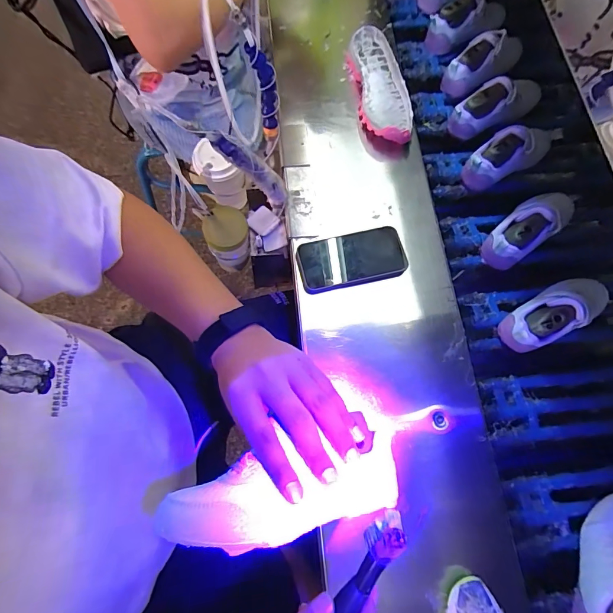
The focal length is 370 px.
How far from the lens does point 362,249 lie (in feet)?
1.872

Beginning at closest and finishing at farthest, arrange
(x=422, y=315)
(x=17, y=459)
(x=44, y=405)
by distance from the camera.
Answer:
(x=17, y=459) < (x=44, y=405) < (x=422, y=315)

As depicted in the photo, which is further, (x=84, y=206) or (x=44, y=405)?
(x=84, y=206)

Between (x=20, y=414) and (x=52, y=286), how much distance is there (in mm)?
104

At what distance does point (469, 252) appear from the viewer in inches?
25.32

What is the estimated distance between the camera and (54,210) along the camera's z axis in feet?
0.989

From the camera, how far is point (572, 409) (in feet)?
1.874

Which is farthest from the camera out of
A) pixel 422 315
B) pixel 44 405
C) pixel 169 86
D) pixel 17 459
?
pixel 169 86

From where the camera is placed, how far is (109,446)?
12.69 inches

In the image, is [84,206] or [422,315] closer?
[84,206]

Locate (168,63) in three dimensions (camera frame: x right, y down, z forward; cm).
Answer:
(-19.7, -34.7, 52.5)

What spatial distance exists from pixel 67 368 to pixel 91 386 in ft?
0.092

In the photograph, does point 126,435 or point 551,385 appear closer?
point 126,435

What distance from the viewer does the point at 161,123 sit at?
78.0cm

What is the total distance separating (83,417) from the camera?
1.004 ft

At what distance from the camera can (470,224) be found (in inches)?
25.99

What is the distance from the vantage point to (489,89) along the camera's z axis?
0.663 metres

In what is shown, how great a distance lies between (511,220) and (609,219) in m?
0.228

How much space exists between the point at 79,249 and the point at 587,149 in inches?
34.66

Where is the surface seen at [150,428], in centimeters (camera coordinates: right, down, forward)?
(-16.5, 12.9, 38.6)

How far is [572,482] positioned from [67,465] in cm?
63.8

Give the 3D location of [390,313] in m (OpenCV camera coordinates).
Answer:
(0.131, 0.010, 0.575)

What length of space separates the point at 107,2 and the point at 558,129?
877 millimetres
